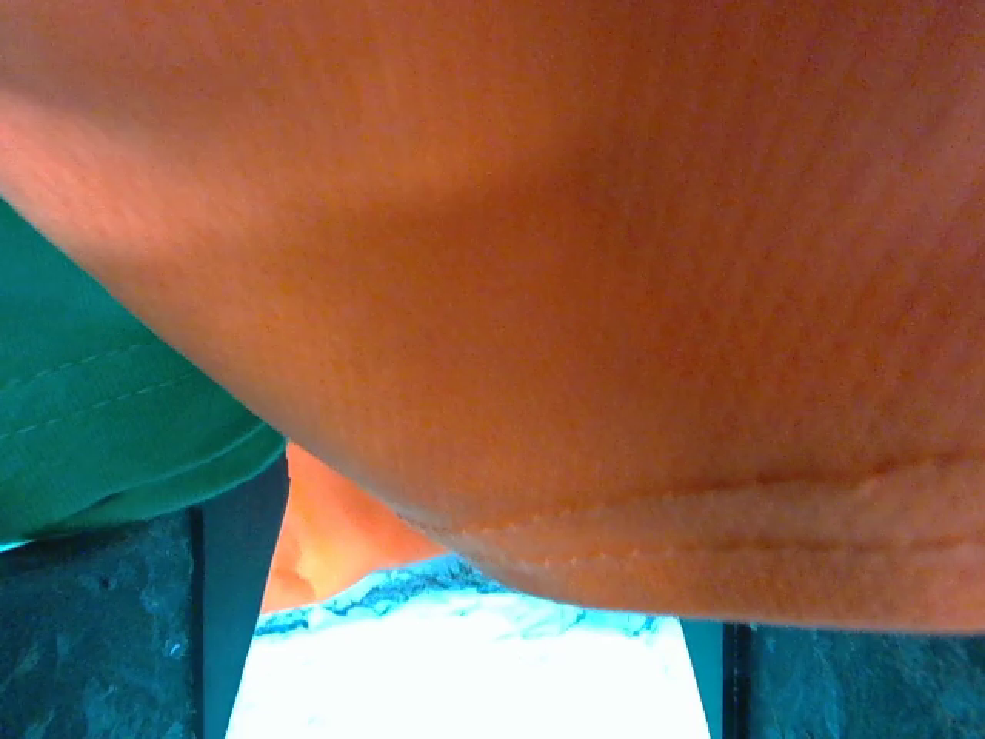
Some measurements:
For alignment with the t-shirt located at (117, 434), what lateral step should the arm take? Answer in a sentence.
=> It comes to 4.1 centimeters to the left.
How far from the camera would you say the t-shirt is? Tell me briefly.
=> About 7.6 centimeters.
